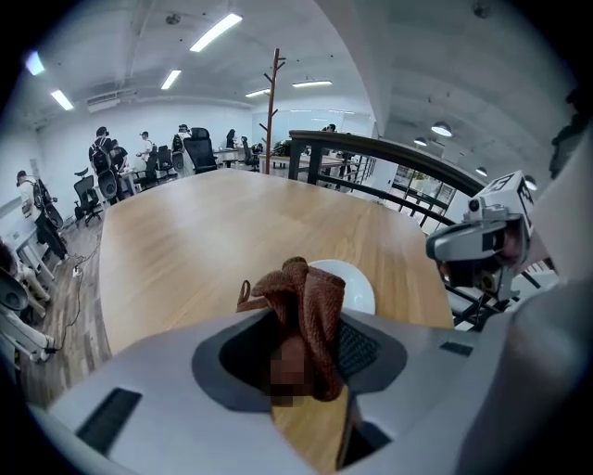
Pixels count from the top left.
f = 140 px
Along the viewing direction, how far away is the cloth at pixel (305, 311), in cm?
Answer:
7.5
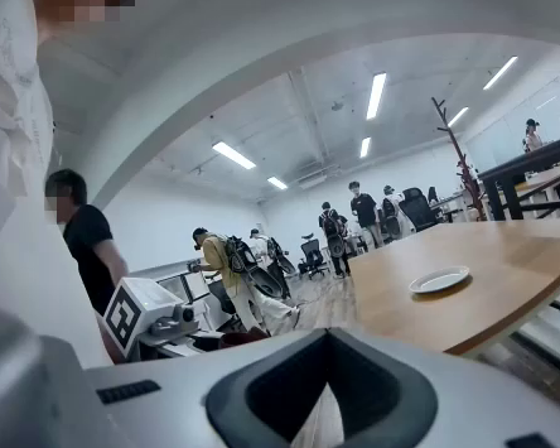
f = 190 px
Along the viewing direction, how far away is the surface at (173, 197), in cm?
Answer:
352.6
